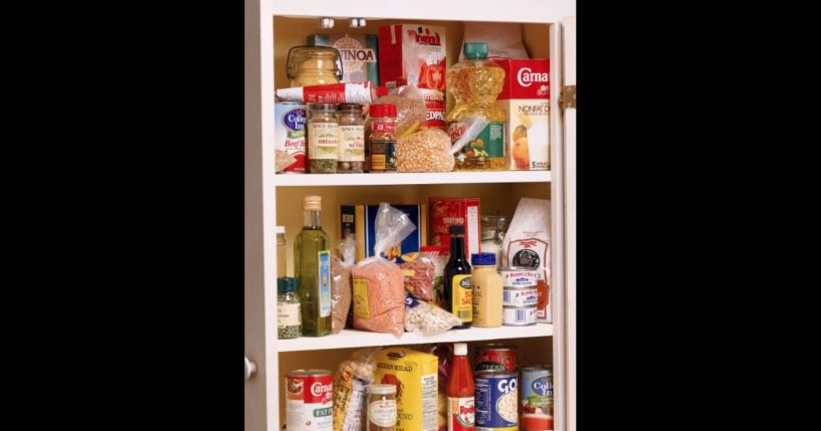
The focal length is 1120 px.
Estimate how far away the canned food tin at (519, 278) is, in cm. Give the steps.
Opposite edges: (501, 277), (539, 277)
Actual span ≈ 10.1 cm
Span in pixels = 539 - 501 = 38 px
Depth = focal length * actual span / span in pixels = 1120 * 10.1 / 38 = 297.7 cm
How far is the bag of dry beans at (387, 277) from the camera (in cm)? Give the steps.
Opposite edges: (387, 203), (374, 332)
Actual span ≈ 33.6 cm
Span in pixels = sqrt((387 - 374)^2 + (332 - 203)^2) = 130 px
Depth = focal length * actual span / span in pixels = 1120 * 33.6 / 130 = 289.5 cm
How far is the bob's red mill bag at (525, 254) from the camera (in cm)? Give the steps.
Opposite edges: (539, 198), (539, 320)
Actual span ≈ 33.8 cm
Span in pixels = 320 - 198 = 122 px
Depth = focal length * actual span / span in pixels = 1120 * 33.8 / 122 = 310.3 cm
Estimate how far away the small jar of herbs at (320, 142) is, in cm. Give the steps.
Opposite edges: (322, 103), (322, 173)
Actual span ≈ 17.7 cm
Span in pixels = 173 - 103 = 70 px
Depth = focal length * actual span / span in pixels = 1120 * 17.7 / 70 = 283.2 cm
